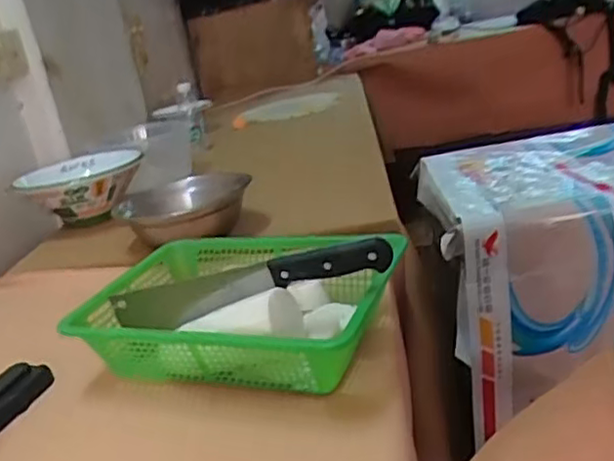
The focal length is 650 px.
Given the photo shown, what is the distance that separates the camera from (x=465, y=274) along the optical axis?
2.608 feet

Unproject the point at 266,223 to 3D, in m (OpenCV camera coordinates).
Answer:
(-0.064, -0.012, 1.031)

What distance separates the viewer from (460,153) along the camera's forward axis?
1004 millimetres

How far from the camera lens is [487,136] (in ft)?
8.675

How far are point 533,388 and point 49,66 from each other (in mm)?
1084

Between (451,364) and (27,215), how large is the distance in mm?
788

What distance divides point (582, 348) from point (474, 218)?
0.210 m

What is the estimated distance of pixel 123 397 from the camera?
61.1cm

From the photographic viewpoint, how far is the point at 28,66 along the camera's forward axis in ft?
4.122

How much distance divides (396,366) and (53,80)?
1033 mm

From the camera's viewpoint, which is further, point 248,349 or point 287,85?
point 287,85

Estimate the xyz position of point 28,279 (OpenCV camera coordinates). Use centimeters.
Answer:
(-40.6, 7.2, 93.0)

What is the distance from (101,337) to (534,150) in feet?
2.196

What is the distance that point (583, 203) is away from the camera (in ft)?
2.567

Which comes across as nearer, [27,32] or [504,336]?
[504,336]

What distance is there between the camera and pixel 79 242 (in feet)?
3.209

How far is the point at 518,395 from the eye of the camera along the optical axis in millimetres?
809

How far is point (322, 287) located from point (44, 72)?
2.979ft

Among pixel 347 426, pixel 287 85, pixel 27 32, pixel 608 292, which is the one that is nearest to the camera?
pixel 347 426

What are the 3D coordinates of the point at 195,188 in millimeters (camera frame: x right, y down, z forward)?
(-182, -68, 1058)

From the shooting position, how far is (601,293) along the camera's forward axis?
2.558 ft

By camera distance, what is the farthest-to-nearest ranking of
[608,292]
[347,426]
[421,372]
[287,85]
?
[287,85]
[421,372]
[608,292]
[347,426]

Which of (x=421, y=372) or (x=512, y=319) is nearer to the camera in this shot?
(x=512, y=319)
